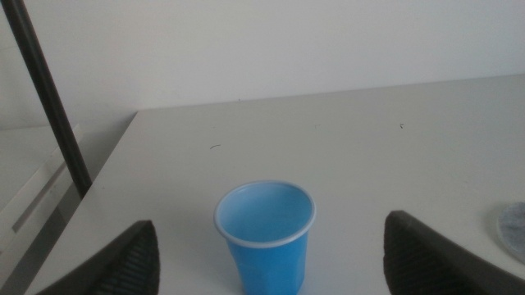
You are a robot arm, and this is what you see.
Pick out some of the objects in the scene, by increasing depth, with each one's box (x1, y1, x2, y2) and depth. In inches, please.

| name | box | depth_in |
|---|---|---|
| blue plastic cup | [214, 181, 316, 295] | 11.1 |
| black metal pole | [0, 0, 92, 197] | 15.3 |

